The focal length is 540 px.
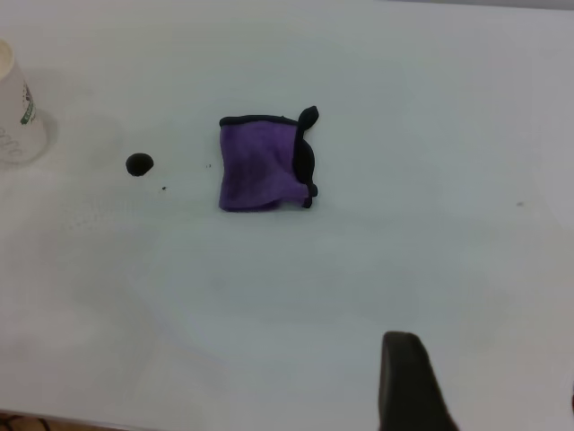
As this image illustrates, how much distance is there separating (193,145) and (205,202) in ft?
0.262

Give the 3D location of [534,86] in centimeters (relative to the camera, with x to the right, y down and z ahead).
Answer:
(28.7, -15.2, 62.5)

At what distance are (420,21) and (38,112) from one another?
48.0cm

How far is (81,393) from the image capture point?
47.5cm

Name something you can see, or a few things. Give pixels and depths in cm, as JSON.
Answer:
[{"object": "cup", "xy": [18, 118], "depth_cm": 56.1}, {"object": "purple rag", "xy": [263, 164], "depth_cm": 57.3}, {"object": "stain", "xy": [139, 164], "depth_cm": 60.2}]

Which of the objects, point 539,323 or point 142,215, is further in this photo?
point 142,215

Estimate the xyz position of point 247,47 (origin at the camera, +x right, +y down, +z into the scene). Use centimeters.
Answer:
(-4.3, -21.8, 68.9)

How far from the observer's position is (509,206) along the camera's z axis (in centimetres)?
54.6

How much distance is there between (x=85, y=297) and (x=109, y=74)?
11.69 inches

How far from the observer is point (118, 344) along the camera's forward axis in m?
0.496

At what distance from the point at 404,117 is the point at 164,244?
29.9 centimetres

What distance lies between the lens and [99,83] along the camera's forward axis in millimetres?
670

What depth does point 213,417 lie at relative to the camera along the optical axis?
0.458 m

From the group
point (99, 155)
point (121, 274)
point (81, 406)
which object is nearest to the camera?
point (81, 406)

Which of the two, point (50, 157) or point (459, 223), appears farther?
point (50, 157)

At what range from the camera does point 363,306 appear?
0.501 m

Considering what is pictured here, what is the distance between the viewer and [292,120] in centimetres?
61.2

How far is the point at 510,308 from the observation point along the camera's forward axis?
0.492 m
